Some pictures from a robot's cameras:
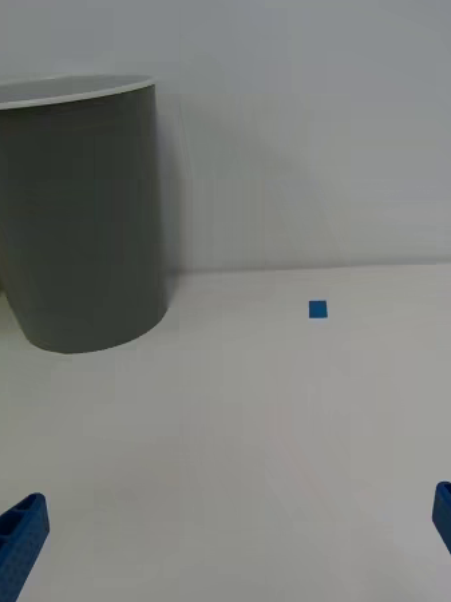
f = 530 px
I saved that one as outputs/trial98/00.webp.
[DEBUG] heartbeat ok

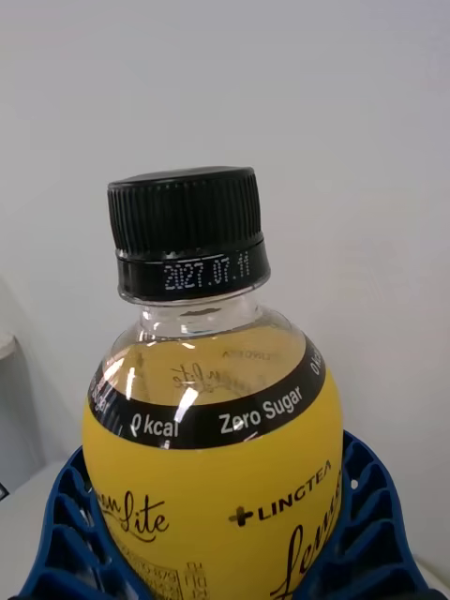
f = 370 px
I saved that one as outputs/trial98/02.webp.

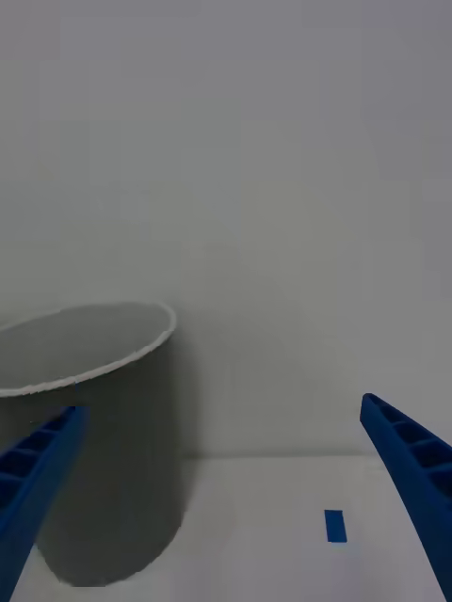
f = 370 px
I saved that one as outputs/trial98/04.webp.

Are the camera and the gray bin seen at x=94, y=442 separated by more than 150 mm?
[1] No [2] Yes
[2] Yes
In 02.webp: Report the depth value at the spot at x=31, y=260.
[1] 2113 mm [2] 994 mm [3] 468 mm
[3] 468 mm
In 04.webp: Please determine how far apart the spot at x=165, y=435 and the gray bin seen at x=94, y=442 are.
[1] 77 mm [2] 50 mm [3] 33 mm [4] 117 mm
[1] 77 mm
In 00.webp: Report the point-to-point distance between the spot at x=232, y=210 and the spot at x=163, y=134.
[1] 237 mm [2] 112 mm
[2] 112 mm
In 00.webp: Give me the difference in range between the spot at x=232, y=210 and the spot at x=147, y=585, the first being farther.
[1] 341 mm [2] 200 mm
[1] 341 mm
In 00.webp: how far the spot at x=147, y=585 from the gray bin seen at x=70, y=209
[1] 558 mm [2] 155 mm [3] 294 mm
[3] 294 mm
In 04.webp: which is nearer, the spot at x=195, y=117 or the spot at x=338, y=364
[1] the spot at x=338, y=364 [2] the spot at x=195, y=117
[2] the spot at x=195, y=117
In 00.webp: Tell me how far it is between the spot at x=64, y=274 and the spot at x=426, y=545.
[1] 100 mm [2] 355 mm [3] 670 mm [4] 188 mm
[2] 355 mm
